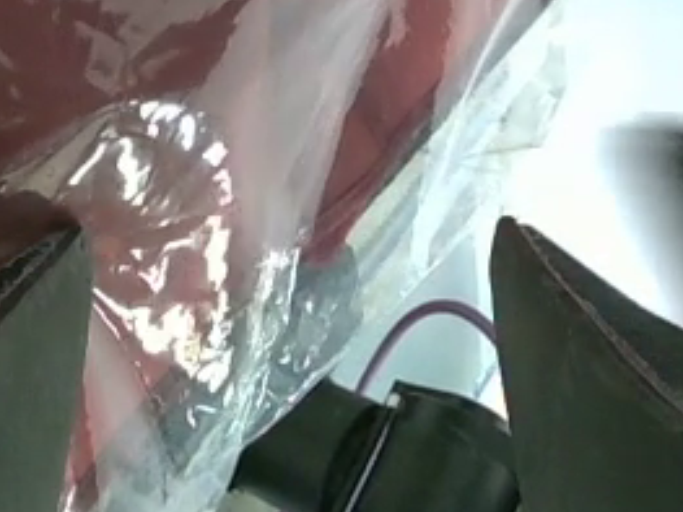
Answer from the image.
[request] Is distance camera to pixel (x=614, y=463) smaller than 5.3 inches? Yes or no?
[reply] yes
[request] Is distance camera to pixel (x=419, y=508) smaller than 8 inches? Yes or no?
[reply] no
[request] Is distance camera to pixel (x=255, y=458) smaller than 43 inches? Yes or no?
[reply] yes
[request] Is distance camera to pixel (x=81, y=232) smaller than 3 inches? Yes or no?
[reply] no
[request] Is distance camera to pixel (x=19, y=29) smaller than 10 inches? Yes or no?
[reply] yes
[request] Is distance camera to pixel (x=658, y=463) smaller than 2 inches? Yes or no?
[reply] no
